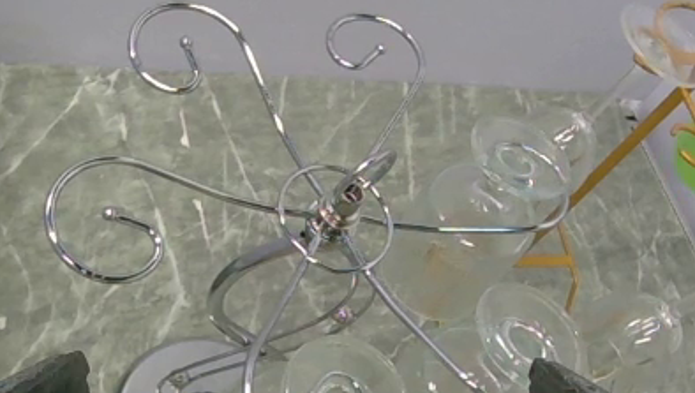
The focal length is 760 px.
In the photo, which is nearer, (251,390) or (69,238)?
(251,390)

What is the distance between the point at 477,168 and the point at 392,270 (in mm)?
69

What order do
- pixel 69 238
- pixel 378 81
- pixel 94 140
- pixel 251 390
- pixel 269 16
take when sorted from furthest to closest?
1. pixel 378 81
2. pixel 269 16
3. pixel 94 140
4. pixel 69 238
5. pixel 251 390

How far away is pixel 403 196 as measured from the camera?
817 millimetres

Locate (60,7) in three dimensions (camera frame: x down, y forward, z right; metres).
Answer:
(-0.169, 0.708, -0.260)

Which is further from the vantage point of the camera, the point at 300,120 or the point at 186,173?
the point at 300,120

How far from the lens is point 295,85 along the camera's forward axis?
85.1 cm

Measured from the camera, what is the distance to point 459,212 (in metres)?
0.386

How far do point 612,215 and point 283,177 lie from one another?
1.353 ft

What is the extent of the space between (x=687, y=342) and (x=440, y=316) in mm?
587

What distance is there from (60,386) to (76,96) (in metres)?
0.655

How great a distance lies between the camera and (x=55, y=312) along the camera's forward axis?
1.996 ft

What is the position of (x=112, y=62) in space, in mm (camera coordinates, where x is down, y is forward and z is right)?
(-132, 775, -235)

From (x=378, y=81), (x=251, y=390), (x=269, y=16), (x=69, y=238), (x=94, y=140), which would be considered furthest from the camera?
(x=378, y=81)

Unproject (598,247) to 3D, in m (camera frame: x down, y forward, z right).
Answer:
(0.060, 0.880, 0.290)

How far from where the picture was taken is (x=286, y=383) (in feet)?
0.890

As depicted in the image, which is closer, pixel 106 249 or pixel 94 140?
pixel 106 249

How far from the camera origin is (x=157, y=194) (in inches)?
27.83

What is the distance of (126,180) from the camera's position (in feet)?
2.314

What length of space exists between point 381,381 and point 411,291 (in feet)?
0.317

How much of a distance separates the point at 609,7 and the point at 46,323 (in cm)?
69.9

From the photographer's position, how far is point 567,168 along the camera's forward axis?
0.400m

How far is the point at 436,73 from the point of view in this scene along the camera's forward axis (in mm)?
926
